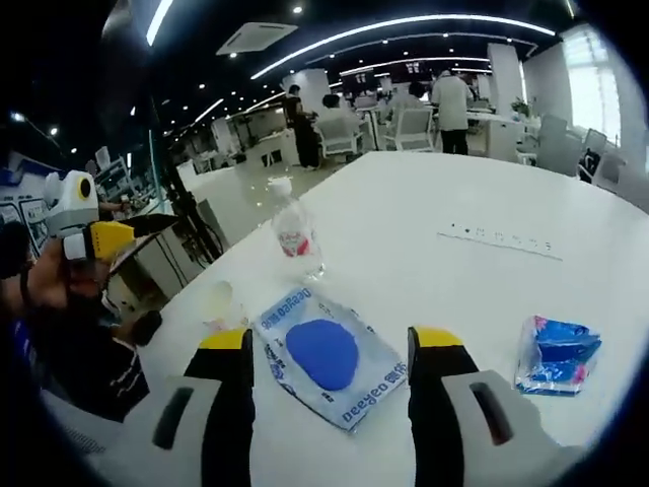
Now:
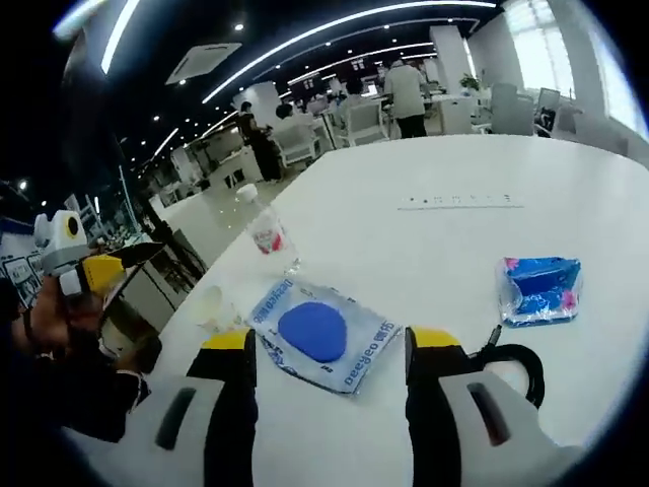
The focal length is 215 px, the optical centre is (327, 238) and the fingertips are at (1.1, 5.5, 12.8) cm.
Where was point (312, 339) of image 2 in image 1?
[319, 361]
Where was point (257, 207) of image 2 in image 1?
[286, 200]
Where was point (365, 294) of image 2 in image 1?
[386, 324]
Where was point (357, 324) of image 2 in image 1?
[371, 358]
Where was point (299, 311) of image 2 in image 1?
[312, 327]
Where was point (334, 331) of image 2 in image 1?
[344, 358]
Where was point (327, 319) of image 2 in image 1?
[339, 342]
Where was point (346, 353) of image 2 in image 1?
[351, 386]
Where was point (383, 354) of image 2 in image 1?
[391, 398]
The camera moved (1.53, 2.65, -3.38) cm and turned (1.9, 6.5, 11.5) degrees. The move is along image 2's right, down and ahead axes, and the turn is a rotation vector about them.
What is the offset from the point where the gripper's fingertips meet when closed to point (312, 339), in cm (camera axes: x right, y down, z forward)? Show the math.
Match in image 1: (319, 361)
Lens distortion: too large to triangulate
Depth ≈ 25.0 cm
Right of the camera ≈ -1.9 cm
Down from the camera ≈ 12.7 cm
From the fingertips = (right, down, depth) − fingertips = (-1.9, 12.7, 25.0) − (1.1, 5.5, 12.8) = (-3.0, 7.2, 12.2) cm
If I closed now, would that point be between the fingertips? no
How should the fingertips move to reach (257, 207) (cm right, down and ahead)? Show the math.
Match in image 1: (286, 200)
Lens distortion: too large to triangulate
Depth ≈ 31.4 cm
Right of the camera ≈ -10.8 cm
Down from the camera ≈ -4.8 cm
From the fingertips = (right, down, depth) − fingertips = (-10.8, -4.8, 31.4) − (1.1, 5.5, 12.8) = (-11.9, -10.3, 18.6) cm
If I closed now, would that point be between the fingertips? no
